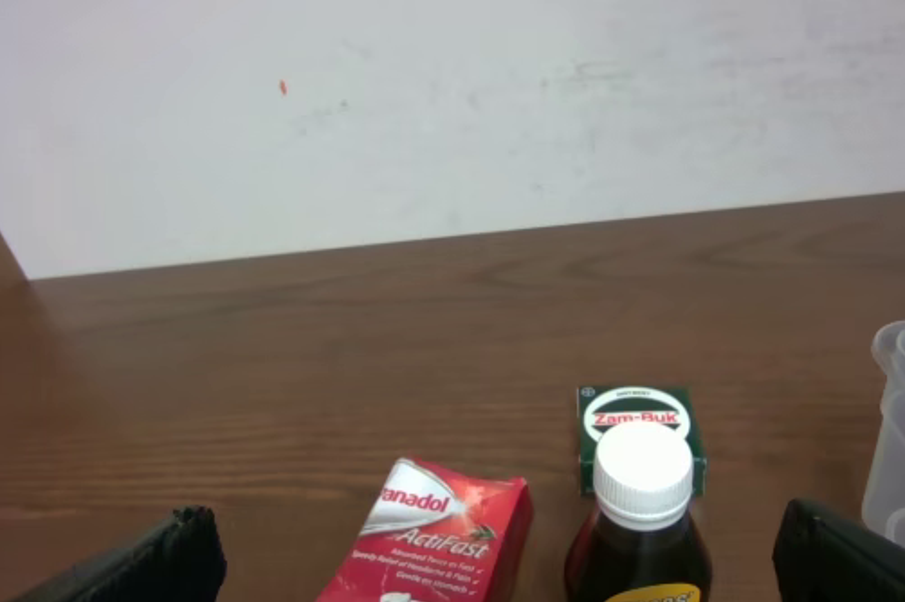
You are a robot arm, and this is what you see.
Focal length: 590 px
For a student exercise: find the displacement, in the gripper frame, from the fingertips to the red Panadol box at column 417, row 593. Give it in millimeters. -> 26 millimeters left, 128 millimeters down and 92 millimeters forward in the hand's frame.
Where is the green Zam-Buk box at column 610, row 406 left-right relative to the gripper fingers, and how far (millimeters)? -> Around 71 millimeters right.
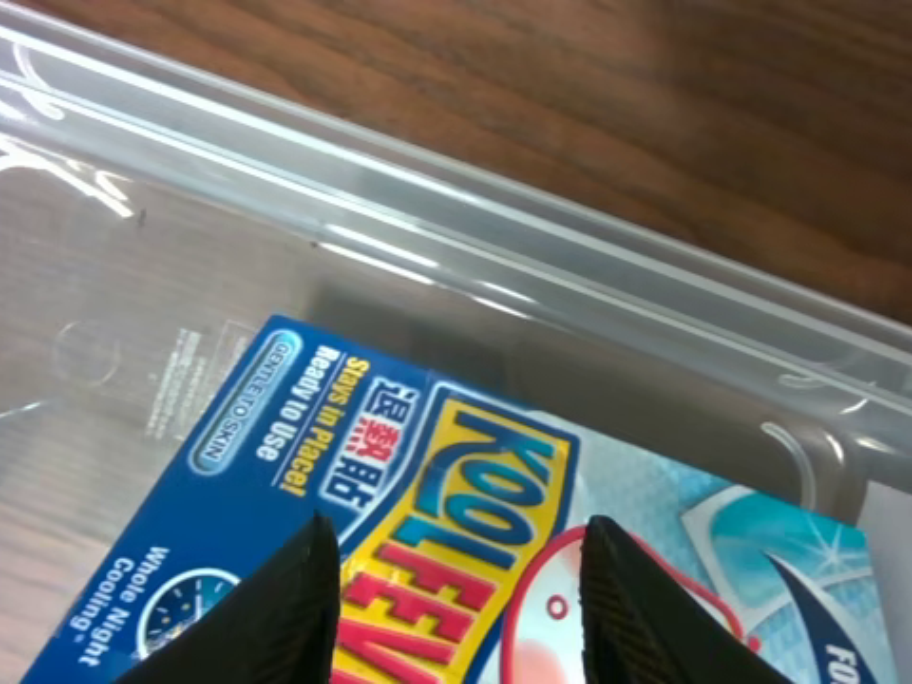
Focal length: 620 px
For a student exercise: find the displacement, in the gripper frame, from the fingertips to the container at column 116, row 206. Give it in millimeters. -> 106 millimeters left, 30 millimeters up and 116 millimeters forward in the hand's frame.
